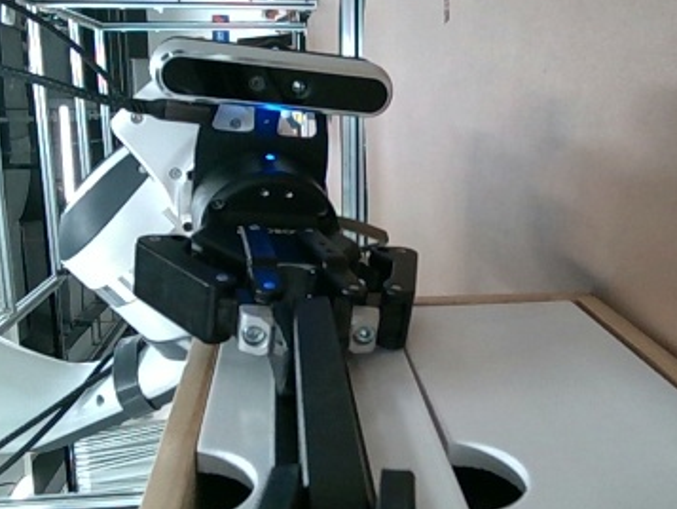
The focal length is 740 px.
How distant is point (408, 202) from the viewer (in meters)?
0.979

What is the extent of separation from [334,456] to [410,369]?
0.118m

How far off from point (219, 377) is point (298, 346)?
56mm

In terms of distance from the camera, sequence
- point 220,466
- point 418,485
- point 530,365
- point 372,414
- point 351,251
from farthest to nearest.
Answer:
point 351,251 → point 530,365 → point 372,414 → point 220,466 → point 418,485

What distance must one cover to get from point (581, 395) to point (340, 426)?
116 mm

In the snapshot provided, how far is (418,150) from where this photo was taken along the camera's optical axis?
0.885 m

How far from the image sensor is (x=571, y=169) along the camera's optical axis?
412 millimetres

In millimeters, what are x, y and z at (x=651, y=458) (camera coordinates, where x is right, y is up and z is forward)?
(94, -61, 214)

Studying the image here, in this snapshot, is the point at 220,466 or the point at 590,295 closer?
the point at 220,466

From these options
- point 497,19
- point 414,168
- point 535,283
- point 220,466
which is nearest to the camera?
point 220,466

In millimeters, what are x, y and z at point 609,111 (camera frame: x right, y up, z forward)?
(136, 72, 358)

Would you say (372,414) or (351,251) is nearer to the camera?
(372,414)

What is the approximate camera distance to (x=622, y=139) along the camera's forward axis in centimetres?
34.4

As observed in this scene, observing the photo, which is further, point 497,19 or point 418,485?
point 497,19

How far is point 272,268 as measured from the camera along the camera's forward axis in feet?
0.919

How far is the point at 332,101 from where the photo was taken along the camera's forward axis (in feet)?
1.061

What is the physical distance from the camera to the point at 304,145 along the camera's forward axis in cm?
33.3

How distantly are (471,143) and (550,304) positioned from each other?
0.295 meters

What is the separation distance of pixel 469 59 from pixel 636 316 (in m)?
0.357

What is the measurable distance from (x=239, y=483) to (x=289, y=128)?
164 millimetres

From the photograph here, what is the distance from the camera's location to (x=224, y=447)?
0.223m

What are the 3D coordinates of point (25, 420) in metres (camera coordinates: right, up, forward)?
(-0.213, -0.114, 0.519)

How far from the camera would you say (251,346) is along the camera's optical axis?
0.272 meters
